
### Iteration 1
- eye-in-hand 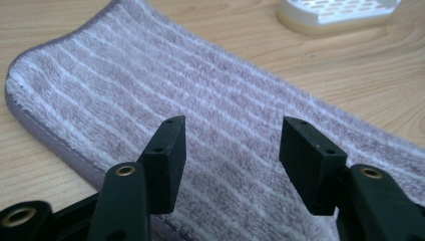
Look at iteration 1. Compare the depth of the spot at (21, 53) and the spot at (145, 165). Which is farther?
the spot at (21, 53)

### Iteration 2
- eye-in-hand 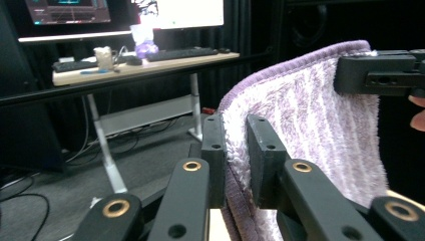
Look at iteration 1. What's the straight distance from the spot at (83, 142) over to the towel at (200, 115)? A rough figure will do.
around 0.08 metres
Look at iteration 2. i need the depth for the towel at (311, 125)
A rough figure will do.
around 0.14 metres
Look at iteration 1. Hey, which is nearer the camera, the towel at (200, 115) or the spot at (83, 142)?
the spot at (83, 142)
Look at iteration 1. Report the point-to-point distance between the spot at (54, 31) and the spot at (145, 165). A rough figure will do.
around 0.21 metres
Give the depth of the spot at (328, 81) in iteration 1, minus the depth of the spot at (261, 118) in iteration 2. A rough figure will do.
0.11 metres
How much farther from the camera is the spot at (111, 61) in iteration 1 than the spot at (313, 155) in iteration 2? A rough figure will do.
0.05 metres
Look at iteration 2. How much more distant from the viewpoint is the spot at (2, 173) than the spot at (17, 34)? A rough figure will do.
around 0.44 metres
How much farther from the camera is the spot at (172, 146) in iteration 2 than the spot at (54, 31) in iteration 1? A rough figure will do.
1.59 metres
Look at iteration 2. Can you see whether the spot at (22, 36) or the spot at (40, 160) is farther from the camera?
the spot at (40, 160)
